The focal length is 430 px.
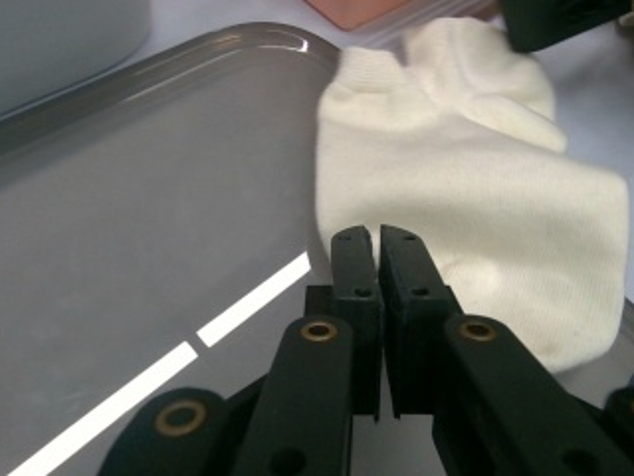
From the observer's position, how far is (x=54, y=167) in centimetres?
12.6

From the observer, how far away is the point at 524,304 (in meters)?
0.10

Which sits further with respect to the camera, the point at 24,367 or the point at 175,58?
the point at 175,58

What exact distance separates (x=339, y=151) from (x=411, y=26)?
0.09 meters

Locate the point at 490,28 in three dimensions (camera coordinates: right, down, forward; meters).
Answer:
(0.065, -0.079, 0.158)

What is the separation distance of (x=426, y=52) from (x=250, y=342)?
0.12 m

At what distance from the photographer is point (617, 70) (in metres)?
0.19

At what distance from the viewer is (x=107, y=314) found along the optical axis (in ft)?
0.36

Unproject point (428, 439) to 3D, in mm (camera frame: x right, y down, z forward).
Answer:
(27, 49, 103)

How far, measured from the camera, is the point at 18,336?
0.10 m

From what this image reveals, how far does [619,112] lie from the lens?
17.3 cm

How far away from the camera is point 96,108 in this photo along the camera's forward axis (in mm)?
137

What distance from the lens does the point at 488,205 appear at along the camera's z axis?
10.3 cm

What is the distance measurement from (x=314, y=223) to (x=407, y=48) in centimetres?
8.1

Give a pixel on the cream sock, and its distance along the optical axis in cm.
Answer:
(472,189), 10.4 cm

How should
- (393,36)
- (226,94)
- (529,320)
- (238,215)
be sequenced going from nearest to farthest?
(529,320) → (238,215) → (226,94) → (393,36)

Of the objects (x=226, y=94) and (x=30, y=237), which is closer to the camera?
(x=30, y=237)

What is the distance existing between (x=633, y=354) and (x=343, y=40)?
0.478ft
